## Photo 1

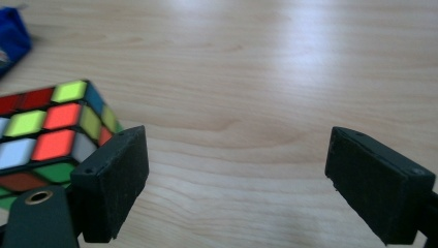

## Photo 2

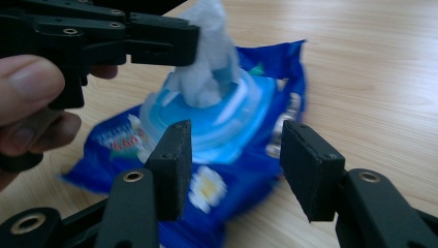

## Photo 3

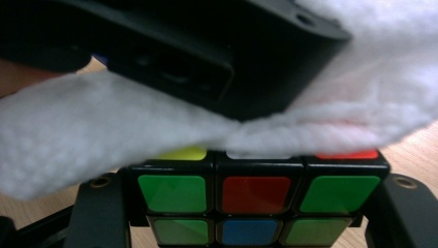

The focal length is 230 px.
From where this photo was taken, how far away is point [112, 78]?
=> Close to 4.2 centimetres.
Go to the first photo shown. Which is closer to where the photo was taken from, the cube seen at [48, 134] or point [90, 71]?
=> The cube seen at [48, 134] is nearer.
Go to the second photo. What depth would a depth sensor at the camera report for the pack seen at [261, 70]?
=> The camera is 23.0 centimetres from the pack seen at [261, 70].
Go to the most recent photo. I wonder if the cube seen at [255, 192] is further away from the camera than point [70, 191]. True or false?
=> false
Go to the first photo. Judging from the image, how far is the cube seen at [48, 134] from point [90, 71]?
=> My estimate is 14.6 centimetres.
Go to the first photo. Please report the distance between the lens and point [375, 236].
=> Approximately 11.9 centimetres.
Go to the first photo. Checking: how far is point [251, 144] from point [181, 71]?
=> It's about 10.5 centimetres.
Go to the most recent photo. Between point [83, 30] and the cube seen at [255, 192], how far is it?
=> Approximately 4.5 centimetres.
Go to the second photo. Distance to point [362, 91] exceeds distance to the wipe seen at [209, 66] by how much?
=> 6.2 centimetres more distance.
